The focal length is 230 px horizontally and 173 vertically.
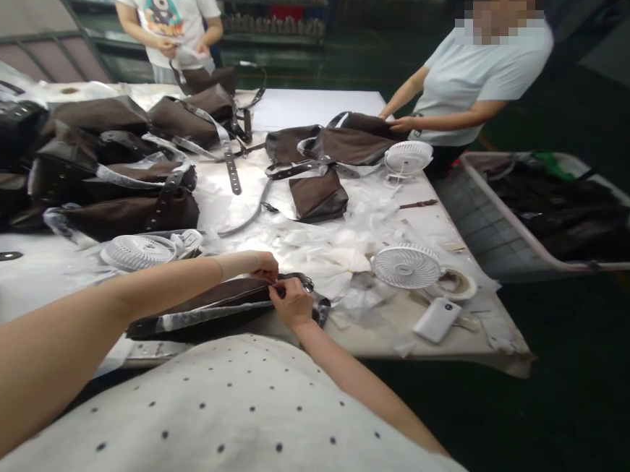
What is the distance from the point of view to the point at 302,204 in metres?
0.815

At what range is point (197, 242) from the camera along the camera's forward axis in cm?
67.9

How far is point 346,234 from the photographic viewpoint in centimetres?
78.8

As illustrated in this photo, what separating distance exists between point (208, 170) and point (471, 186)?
1406mm

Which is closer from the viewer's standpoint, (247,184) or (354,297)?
(354,297)

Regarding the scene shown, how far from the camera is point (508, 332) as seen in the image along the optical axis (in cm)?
72.6

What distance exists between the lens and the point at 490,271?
1.308 m

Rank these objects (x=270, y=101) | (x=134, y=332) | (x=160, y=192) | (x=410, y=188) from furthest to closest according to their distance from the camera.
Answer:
(x=270, y=101) > (x=410, y=188) > (x=160, y=192) > (x=134, y=332)

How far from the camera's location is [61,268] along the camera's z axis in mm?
594

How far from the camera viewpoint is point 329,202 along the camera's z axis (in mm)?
800

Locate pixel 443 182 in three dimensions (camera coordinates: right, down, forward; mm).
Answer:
(864, -489, 1693)

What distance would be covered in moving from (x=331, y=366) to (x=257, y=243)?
1.687 ft

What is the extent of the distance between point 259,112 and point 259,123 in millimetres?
146

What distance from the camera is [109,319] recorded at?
191 mm

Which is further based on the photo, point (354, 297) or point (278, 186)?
point (278, 186)

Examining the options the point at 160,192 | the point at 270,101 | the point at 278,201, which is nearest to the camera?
the point at 160,192

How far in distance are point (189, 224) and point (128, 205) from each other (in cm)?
18.3

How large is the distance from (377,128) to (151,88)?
4.382 feet

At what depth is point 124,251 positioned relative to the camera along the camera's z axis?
1.696 feet

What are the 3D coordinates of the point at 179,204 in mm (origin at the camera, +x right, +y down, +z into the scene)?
(-418, -129, 672)

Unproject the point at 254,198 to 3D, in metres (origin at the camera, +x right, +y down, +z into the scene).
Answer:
(-0.238, -0.197, 0.881)

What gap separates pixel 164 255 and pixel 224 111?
0.900 meters

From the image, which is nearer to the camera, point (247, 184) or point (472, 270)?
point (472, 270)
